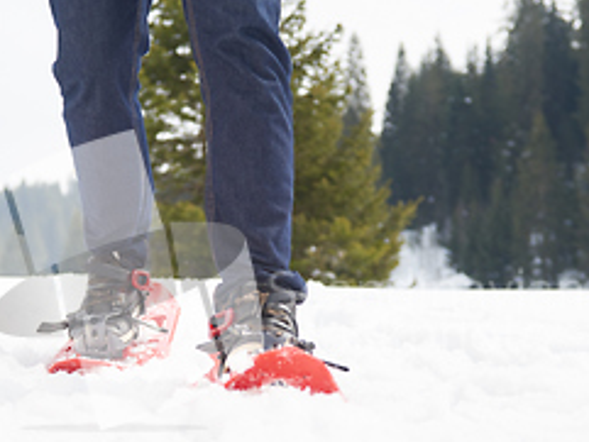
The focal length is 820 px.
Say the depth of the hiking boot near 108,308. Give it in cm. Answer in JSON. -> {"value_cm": 146}
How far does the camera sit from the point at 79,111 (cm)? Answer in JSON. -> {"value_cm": 154}
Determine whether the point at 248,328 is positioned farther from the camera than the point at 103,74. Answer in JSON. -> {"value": false}
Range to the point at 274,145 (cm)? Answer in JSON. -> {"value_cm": 139}
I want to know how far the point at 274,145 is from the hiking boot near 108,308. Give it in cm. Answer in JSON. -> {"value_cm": 41}
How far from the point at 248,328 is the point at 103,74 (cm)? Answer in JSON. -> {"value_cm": 57}
